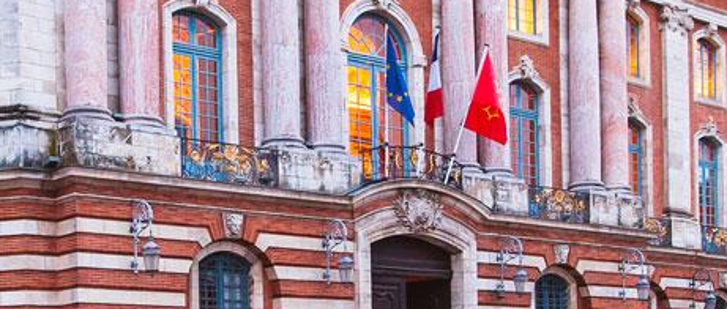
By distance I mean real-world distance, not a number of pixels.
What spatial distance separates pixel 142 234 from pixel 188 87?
3978mm

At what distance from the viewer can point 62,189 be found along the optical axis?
30.5 m

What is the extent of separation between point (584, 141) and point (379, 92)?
655cm

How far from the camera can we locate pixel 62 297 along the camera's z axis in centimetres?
3040

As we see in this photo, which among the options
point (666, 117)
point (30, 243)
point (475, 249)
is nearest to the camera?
point (30, 243)

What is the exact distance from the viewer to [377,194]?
1400 inches

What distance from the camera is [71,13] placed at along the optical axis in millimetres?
31199

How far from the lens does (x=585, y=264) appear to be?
136 ft

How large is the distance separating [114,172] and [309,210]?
17.1ft

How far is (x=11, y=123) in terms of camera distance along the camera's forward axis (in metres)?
30.6

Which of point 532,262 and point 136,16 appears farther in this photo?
point 532,262

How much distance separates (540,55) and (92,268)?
15.4 meters

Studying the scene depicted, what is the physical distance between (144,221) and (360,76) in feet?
26.7

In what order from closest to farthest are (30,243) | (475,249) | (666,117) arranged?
(30,243), (475,249), (666,117)

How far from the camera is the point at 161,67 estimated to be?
33.2m

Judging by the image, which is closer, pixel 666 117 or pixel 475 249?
pixel 475 249

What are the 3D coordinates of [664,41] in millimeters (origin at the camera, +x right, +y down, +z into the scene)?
(8770, -3283, 49131)

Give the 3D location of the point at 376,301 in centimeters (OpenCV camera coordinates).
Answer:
(27, 319, 3651)

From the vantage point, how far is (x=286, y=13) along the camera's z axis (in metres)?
34.7

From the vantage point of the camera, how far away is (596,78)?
42419mm

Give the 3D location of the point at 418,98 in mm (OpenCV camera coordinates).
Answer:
(1266, -1284, 38721)

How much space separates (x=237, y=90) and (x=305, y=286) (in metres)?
4.22

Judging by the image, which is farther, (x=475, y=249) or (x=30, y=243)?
(x=475, y=249)
